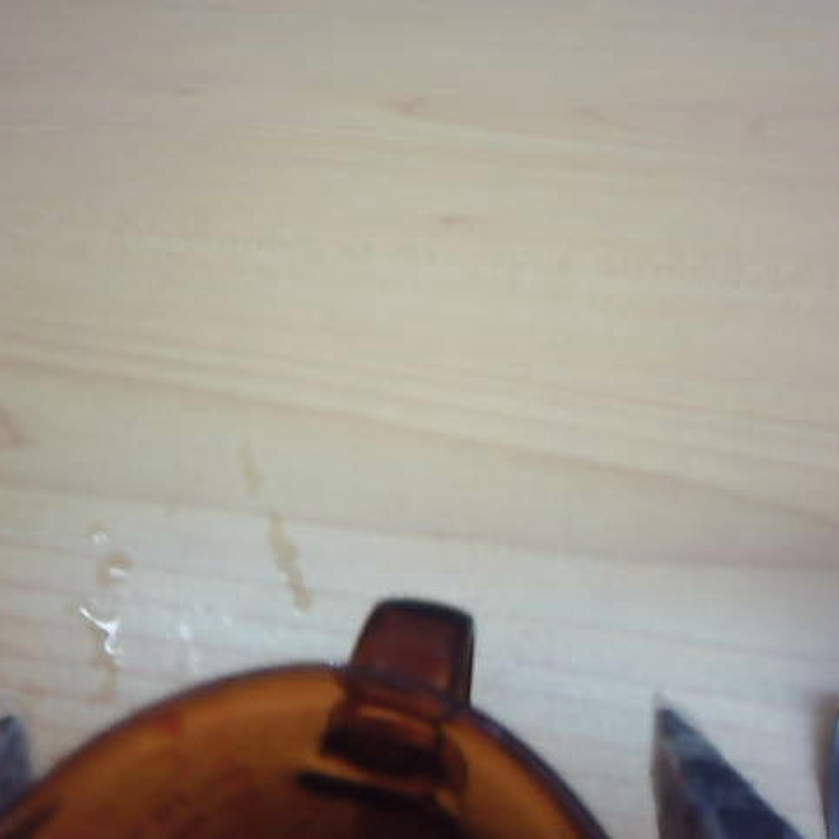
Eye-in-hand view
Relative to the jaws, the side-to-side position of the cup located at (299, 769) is 0.1 inches left.
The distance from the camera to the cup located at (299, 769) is 3.2 inches.
